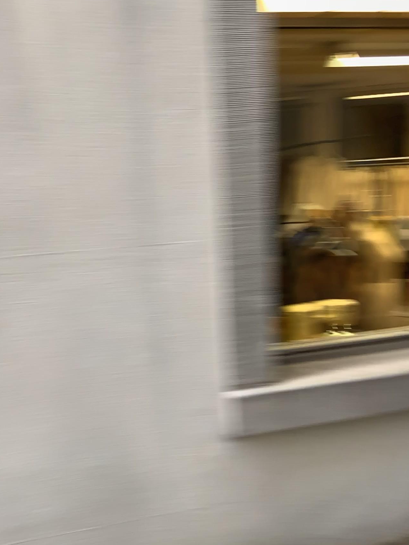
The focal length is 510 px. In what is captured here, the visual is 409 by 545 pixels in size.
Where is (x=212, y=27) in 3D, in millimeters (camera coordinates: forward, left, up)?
(1354, -21, 653)

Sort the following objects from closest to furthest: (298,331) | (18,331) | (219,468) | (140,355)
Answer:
(18,331)
(140,355)
(219,468)
(298,331)

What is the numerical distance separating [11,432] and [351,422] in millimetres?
1095

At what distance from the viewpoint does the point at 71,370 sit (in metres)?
1.44

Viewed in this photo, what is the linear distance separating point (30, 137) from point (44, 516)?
1077mm

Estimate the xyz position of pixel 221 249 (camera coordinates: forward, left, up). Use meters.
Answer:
(1.49, -0.05, 0.07)

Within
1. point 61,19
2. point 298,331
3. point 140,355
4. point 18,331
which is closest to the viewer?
point 61,19

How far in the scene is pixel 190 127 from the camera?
1.39 m

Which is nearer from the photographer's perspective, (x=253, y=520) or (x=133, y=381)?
(x=133, y=381)

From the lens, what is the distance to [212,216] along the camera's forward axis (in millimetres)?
1455

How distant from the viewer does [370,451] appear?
1806 millimetres

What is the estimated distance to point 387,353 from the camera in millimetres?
1826

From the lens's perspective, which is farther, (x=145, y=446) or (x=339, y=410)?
(x=339, y=410)

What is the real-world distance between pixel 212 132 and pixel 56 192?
0.45 metres

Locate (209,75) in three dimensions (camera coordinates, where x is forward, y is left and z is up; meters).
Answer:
(1.37, -0.01, 0.53)

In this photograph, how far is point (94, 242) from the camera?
4.54 ft

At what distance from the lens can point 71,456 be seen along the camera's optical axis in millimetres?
1490

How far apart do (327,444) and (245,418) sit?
13.8 inches

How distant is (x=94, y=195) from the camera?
4.45 feet

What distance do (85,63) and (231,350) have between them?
2.97 ft

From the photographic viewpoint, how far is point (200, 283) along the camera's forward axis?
149 cm

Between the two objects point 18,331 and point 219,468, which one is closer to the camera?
point 18,331

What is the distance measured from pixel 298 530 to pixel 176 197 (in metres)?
1.22
